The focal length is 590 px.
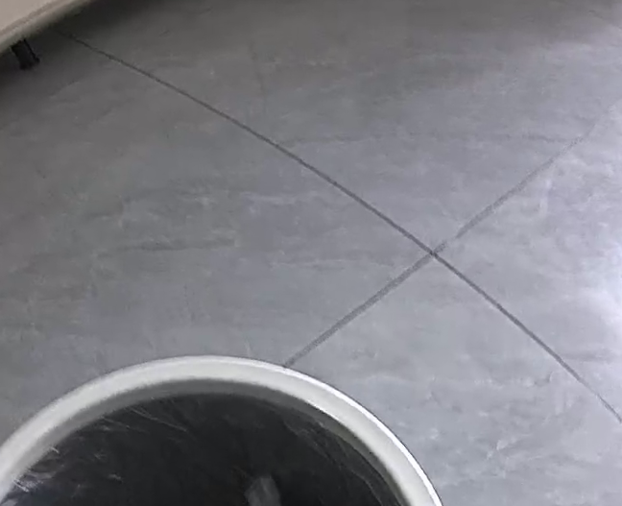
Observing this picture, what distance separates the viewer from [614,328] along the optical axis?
618mm

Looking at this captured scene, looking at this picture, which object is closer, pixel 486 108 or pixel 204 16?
pixel 486 108

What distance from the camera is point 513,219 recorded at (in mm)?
729

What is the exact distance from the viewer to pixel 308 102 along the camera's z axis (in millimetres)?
918

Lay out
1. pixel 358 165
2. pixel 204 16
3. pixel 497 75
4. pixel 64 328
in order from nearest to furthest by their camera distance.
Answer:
pixel 64 328 < pixel 358 165 < pixel 497 75 < pixel 204 16

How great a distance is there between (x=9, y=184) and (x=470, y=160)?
70.6cm

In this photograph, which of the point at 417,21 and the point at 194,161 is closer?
the point at 194,161

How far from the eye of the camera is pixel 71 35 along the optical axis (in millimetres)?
1215

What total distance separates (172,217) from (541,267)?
472 mm

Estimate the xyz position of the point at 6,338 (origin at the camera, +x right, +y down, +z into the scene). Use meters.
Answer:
(-0.376, 0.097, 0.658)

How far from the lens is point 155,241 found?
74.1cm

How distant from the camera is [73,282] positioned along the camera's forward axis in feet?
2.324

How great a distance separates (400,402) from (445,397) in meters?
0.047

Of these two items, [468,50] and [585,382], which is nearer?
[585,382]

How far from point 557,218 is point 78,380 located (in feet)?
2.057

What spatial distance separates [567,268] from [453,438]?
0.274 m

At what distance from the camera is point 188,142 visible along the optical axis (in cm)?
87.5

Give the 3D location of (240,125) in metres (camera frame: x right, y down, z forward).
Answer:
(-0.099, -0.197, 0.891)

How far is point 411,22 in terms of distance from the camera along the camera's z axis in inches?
42.79

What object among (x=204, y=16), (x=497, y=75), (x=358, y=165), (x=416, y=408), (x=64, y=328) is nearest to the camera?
(x=416, y=408)

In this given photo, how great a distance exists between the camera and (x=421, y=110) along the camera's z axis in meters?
0.887

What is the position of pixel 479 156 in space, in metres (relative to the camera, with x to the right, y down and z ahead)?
(0.242, -0.143, 0.812)

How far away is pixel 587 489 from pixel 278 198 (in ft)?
1.656
